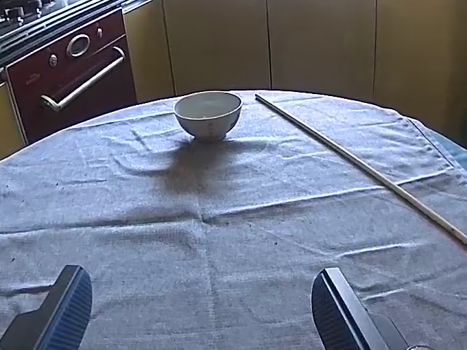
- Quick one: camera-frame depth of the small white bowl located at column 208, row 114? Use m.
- 0.718 meters
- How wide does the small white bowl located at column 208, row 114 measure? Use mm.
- 106 millimeters
